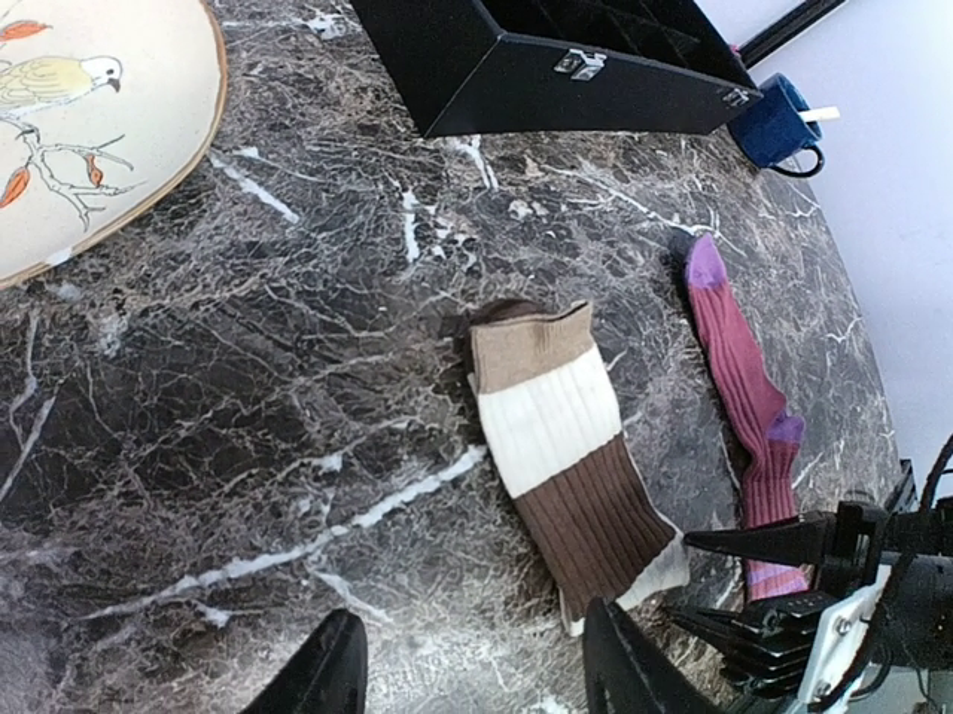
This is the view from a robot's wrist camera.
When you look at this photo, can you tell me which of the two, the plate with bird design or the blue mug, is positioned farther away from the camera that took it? blue mug
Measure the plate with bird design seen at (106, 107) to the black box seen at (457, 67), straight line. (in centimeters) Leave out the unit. 16.0
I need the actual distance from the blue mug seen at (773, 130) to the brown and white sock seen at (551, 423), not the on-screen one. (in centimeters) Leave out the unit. 46.1
